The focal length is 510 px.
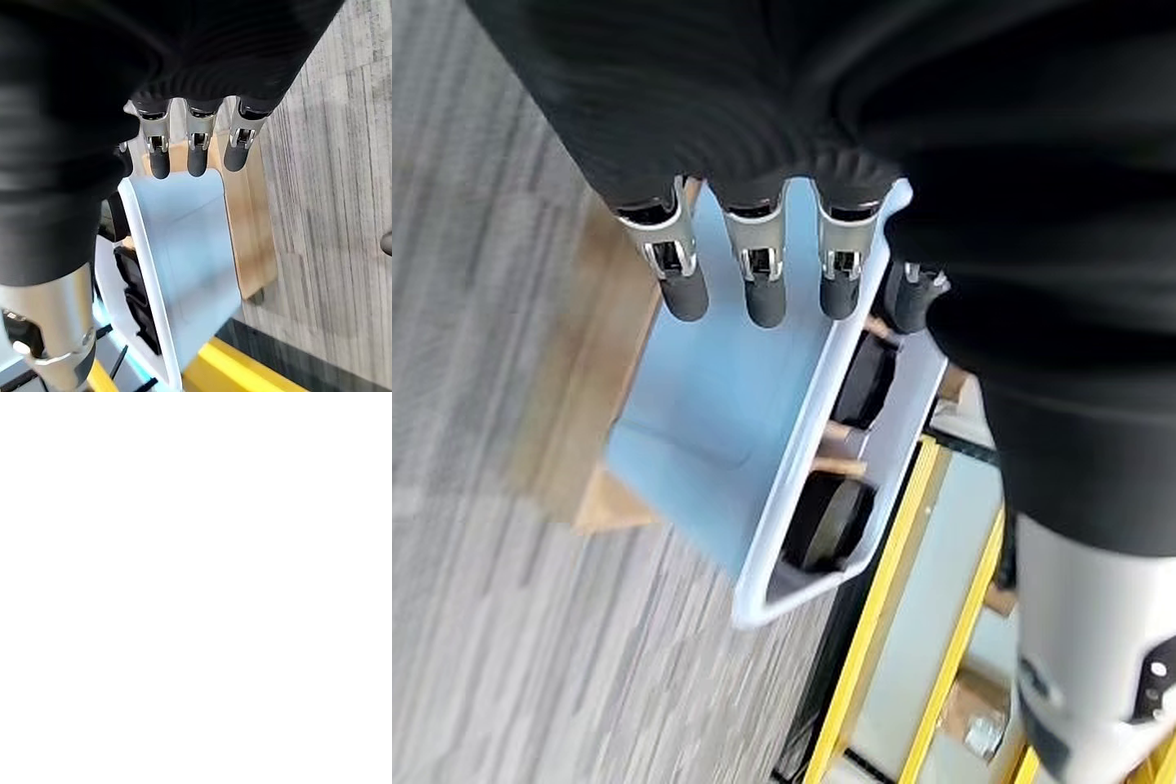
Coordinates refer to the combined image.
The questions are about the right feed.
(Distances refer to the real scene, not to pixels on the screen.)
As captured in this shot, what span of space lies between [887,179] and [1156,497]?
0.279 ft

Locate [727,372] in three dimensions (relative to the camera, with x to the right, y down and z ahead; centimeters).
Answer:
(-5.5, -1.9, 49.8)

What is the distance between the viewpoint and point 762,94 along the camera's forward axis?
2.76 inches

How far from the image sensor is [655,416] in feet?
1.765

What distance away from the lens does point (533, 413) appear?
2.104ft

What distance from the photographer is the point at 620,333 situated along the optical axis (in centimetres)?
59.0

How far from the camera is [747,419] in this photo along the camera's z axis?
1.528ft

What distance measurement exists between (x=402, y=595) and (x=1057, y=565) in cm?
72.5

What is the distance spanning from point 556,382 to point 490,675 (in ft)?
1.419

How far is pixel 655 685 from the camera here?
0.976 metres

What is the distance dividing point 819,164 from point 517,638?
0.831 meters

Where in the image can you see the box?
[731, 427]

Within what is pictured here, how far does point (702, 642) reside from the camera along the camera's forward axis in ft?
3.468

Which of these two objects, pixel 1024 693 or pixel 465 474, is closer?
pixel 1024 693

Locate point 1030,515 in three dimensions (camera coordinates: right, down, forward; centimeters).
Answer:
(3.3, 1.6, 6.7)

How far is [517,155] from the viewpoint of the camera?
54.7 cm

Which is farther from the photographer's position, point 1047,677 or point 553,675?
point 553,675

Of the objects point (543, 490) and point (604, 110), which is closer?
point (604, 110)
